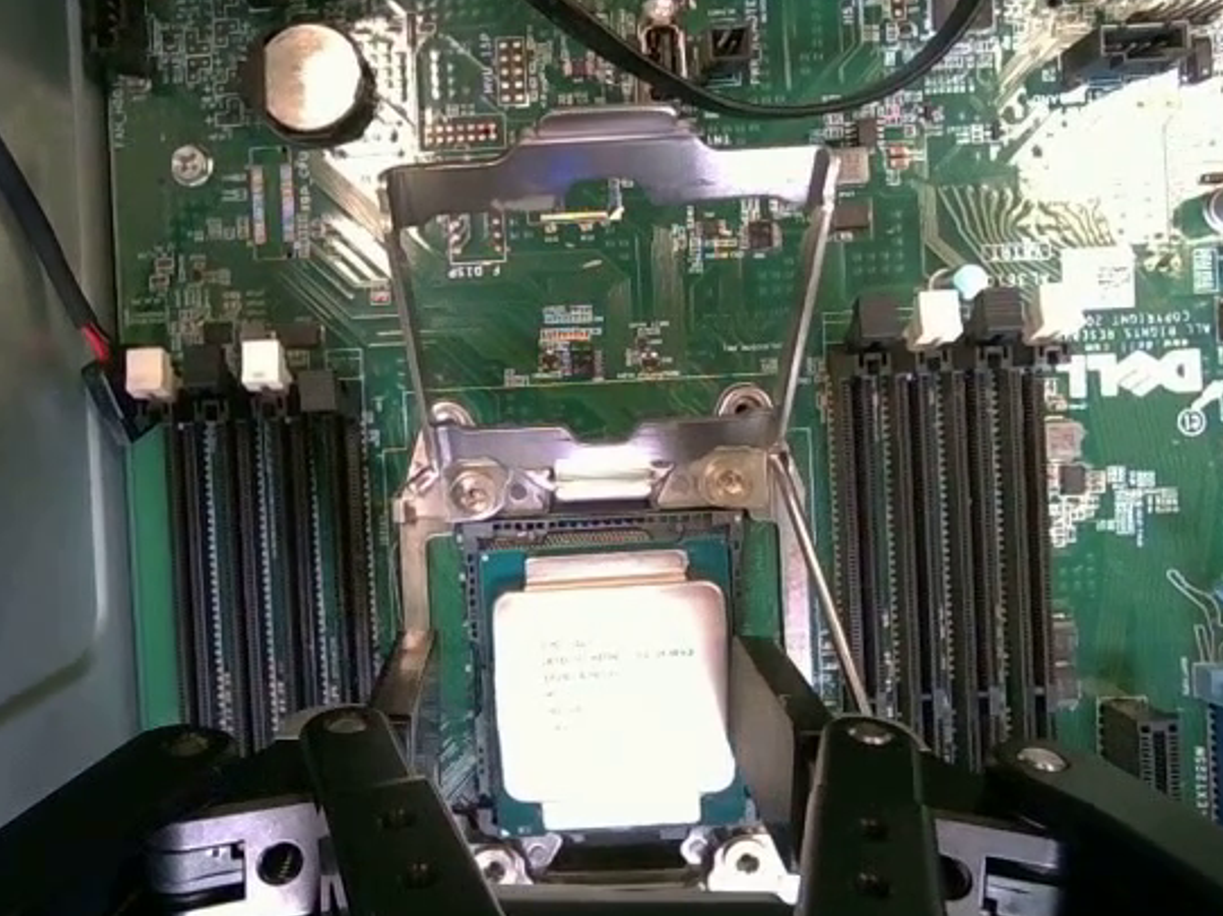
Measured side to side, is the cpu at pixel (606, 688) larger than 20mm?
Yes.
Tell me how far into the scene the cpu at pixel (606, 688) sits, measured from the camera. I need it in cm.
Roughly 15.6cm.
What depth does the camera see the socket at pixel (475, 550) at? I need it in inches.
Roughly 6.6in.
